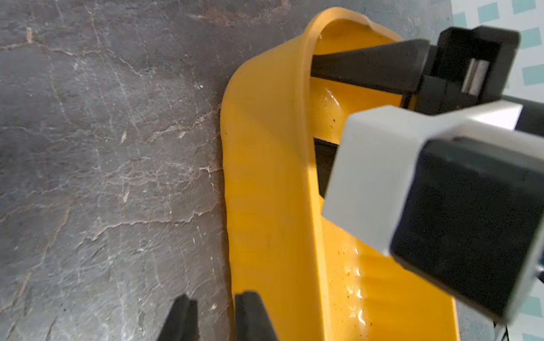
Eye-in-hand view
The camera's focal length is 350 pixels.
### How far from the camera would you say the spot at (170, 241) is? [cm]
16.8 centimeters.

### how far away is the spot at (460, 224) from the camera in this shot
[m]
0.096 meters.

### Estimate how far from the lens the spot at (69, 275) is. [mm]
131 millimeters.

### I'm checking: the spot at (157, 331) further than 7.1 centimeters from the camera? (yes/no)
Yes.

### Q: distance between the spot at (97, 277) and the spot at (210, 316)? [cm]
6.8 centimeters.

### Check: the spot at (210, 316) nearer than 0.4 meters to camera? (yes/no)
Yes.

